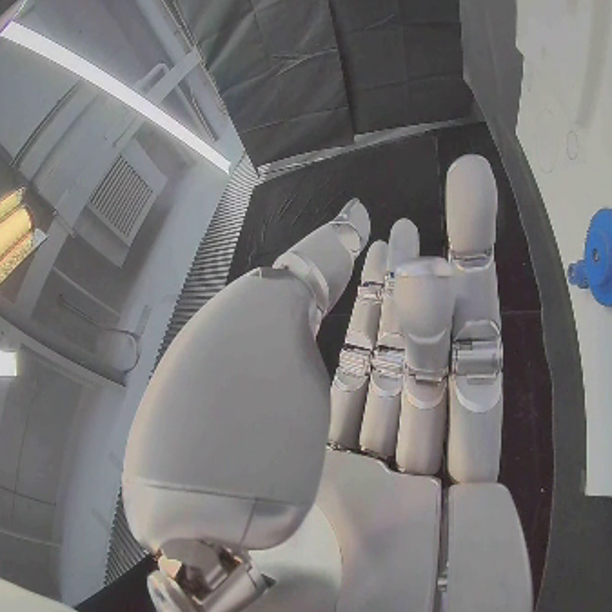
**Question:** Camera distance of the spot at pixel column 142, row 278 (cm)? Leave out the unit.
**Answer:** 164.1

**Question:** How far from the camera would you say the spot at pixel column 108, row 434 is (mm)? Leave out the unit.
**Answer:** 1251

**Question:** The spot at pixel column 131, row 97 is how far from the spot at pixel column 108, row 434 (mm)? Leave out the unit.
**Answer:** 1717

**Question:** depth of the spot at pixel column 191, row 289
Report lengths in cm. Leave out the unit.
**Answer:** 151.6

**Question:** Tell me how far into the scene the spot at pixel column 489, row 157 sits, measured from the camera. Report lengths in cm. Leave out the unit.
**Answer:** 89.8

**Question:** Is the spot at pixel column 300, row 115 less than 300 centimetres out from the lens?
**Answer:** yes

